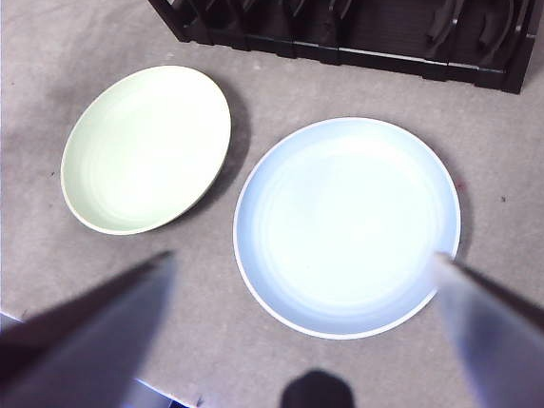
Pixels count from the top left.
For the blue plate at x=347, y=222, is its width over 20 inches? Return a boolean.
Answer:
false
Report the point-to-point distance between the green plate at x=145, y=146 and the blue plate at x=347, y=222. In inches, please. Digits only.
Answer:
10.0
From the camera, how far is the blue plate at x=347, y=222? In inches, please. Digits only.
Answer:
15.7
